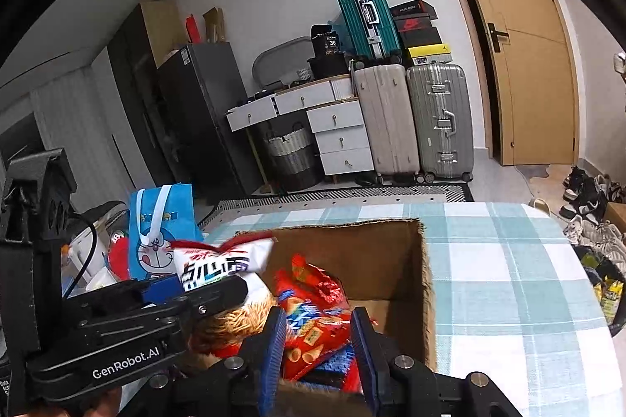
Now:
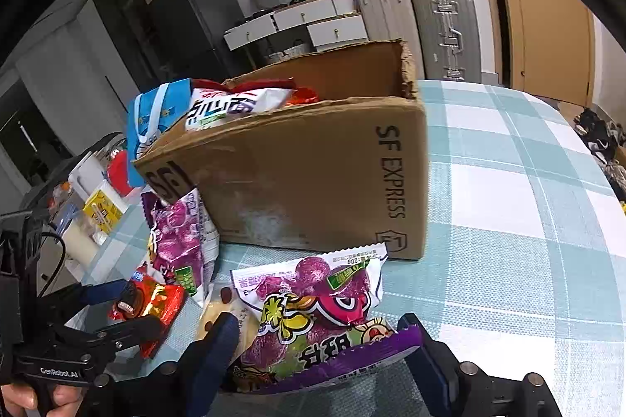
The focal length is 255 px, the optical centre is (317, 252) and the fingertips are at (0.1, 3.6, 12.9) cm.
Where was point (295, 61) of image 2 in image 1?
[308, 228]
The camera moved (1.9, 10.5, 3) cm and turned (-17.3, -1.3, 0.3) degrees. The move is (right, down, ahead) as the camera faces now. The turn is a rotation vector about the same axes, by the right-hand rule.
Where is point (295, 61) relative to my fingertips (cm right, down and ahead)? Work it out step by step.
In image 1: (308, 228)
Lens distortion: too large to triangulate
Estimated depth ~ 21.7 cm
Right of the camera ~ -2.4 cm
Down from the camera ~ -20.5 cm
From the fingertips = (right, down, depth) - fingertips = (-2.4, -20.5, 21.7) - (0.1, 3.6, 12.9) = (-2.5, -24.1, 8.8) cm
Between the fingers? no
